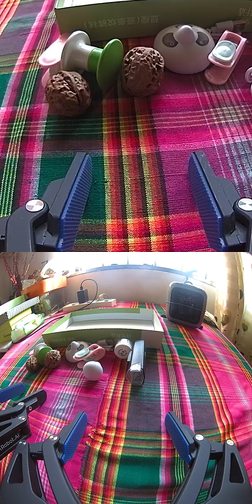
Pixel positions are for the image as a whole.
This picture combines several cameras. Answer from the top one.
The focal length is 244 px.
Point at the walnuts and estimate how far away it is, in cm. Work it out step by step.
Position in the image: (68, 93)
Opposite edges: (66, 116), (70, 71)
Span in pixels = sqrt((70 - 66)**2 + (116 - 71)**2) = 45 px
Actual span ~ 2.7 cm
Depth = focal length * actual span / span in pixels = 244 * 2.7 / 45 = 14.6 cm
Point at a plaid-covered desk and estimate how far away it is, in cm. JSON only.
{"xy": [139, 128], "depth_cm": 14.2}
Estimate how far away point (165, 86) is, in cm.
16.4
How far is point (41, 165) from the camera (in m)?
0.126
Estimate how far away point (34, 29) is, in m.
0.219
